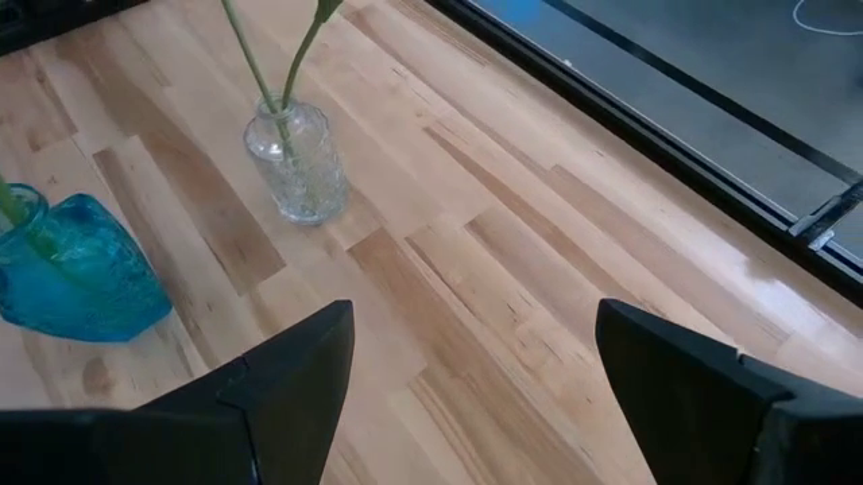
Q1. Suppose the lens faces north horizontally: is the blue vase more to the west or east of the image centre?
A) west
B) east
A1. A

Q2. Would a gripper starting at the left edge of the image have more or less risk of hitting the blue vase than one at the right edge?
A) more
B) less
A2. A

